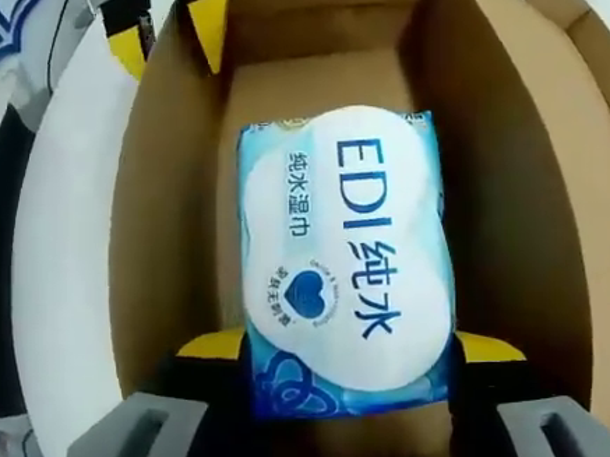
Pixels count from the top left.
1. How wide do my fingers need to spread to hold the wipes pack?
Approx. 0.075 m
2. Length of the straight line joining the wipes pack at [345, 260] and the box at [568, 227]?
Approx. 0.080 m
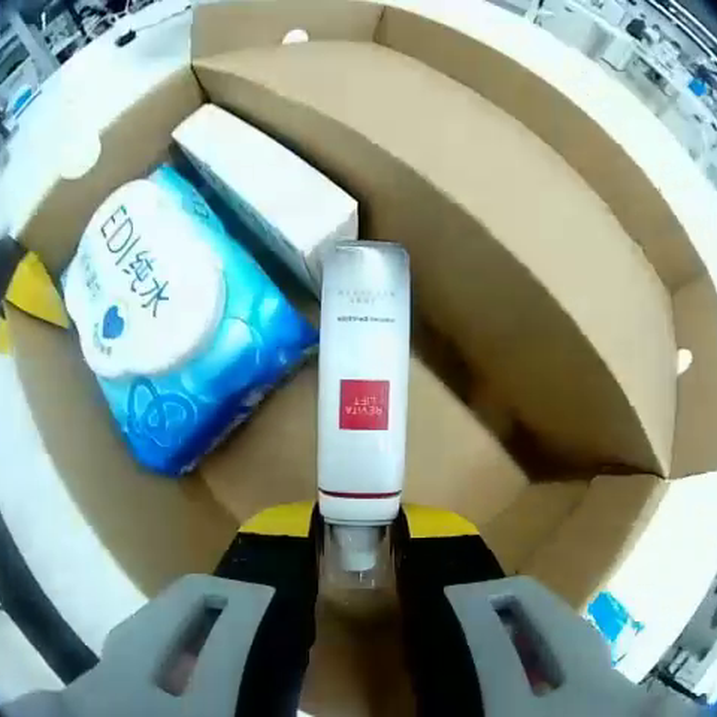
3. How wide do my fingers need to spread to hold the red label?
Approx. 0.014 m
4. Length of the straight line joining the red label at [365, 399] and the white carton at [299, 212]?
Approx. 0.070 m
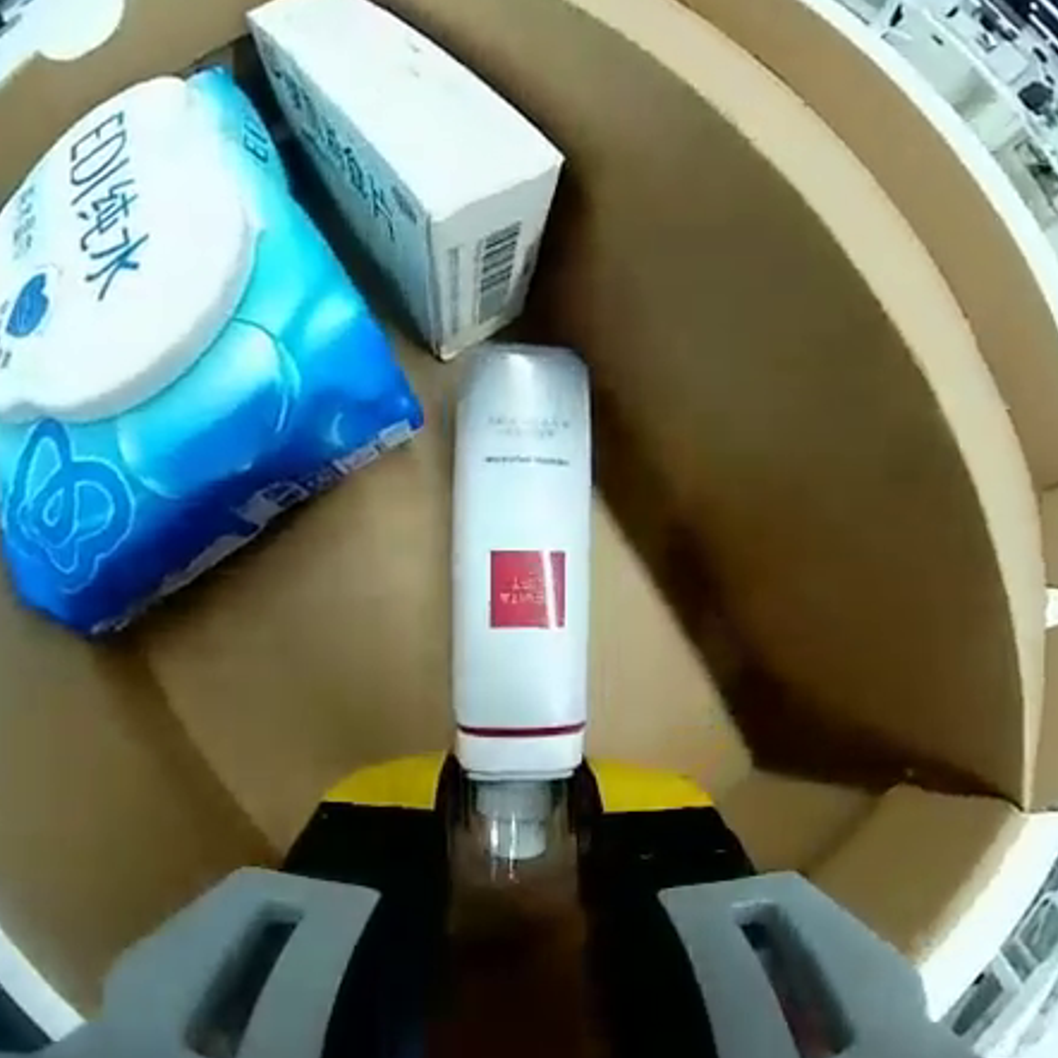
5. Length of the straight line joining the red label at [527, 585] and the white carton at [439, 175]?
Approx. 0.077 m
